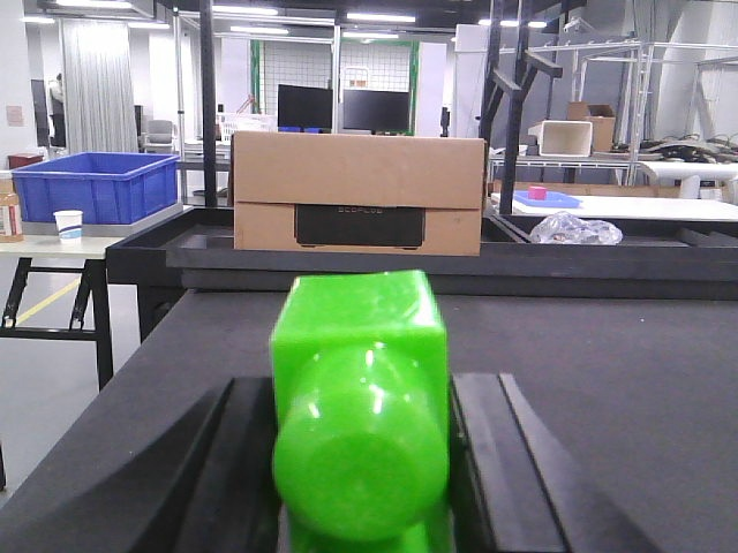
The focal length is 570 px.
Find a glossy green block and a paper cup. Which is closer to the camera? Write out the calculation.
Glossy green block: pixel (361, 426), depth ≈ 8.1 cm
Paper cup: pixel (70, 224), depth ≈ 144.3 cm
Depths: 8.1 < 144.3
Closer to the camera: glossy green block
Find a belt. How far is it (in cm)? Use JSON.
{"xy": [623, 381], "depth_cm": 73.0}
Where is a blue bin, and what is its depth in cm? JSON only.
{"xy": [92, 186], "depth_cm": 151.1}
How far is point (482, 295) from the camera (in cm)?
104.3
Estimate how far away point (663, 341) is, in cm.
86.2
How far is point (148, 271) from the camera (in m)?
1.368
